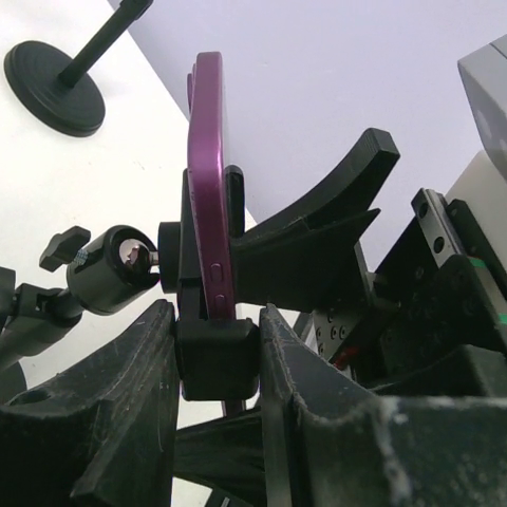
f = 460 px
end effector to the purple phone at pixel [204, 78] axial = 3.6 centimeters
